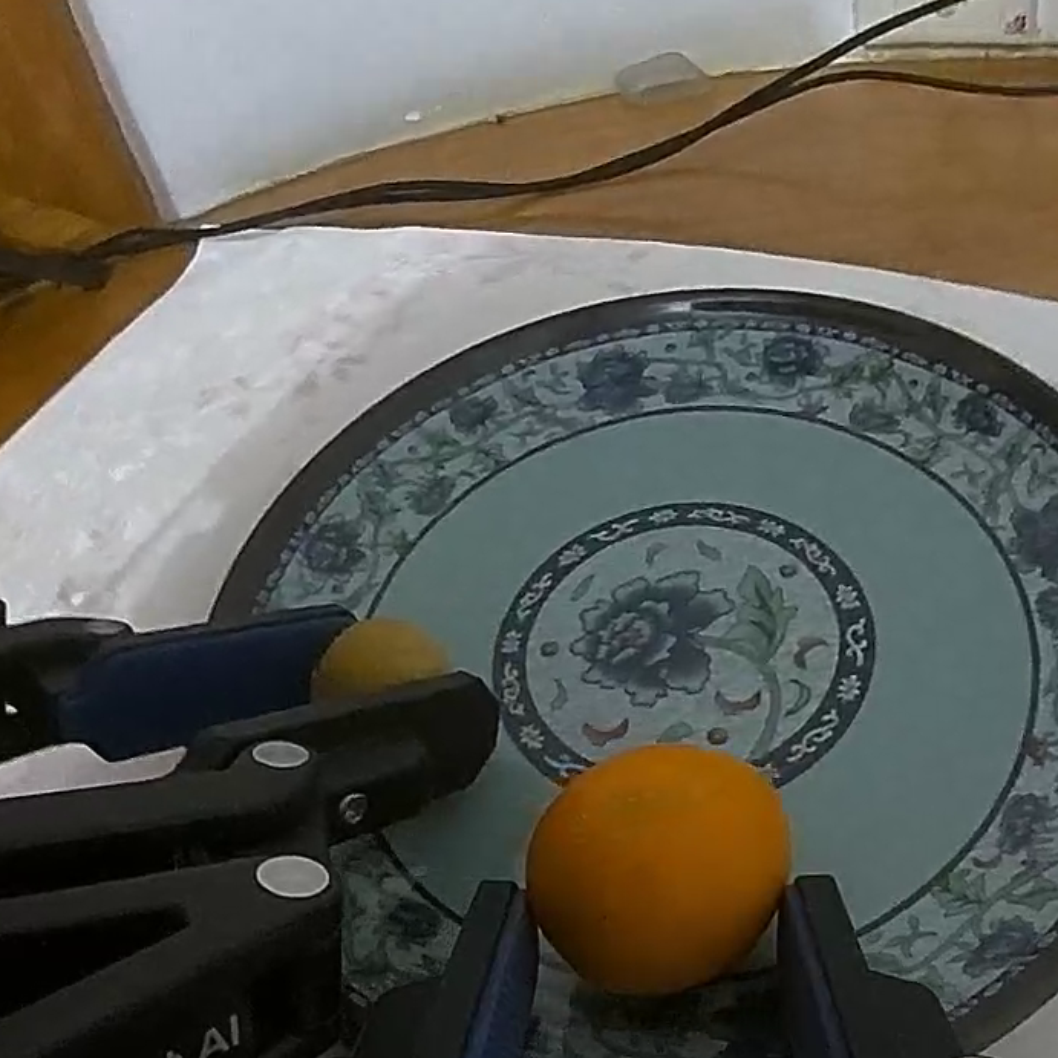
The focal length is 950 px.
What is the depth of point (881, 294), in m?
0.234
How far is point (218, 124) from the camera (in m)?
0.337
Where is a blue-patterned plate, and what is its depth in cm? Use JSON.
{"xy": [816, 538], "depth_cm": 17.6}
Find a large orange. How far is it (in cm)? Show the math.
Position in the image: (656, 868)
Opposite edges: (527, 869), (789, 869)
Span in pixels = 789 − 527 = 262 px
Actual span ≈ 3.2 cm
Distance from the camera = focal length × actual span ÷ span in pixels = 950 × 3.2 ÷ 262 = 11.6 cm
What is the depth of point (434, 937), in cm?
13.4
